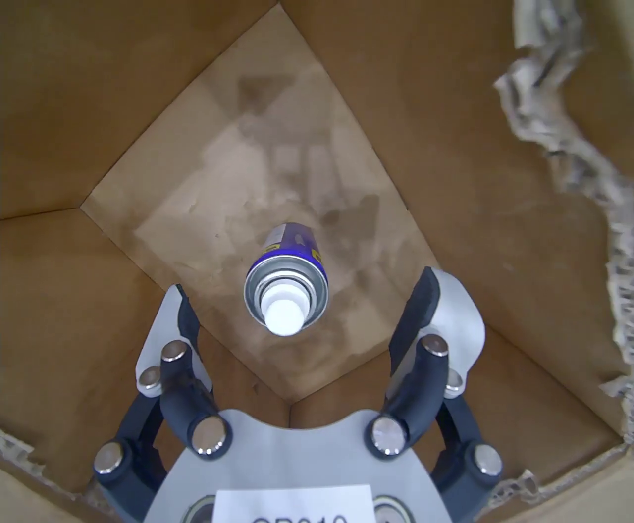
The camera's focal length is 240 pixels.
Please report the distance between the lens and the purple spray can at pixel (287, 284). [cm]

11.0 centimeters.

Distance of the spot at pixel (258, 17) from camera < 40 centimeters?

yes

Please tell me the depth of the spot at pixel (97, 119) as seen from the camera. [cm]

Around 13.6 centimeters.

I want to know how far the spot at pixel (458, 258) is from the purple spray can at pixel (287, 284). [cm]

I'd say 13.3 centimeters.

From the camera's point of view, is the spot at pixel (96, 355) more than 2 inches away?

yes

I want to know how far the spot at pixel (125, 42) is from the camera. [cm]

10.7 centimeters.

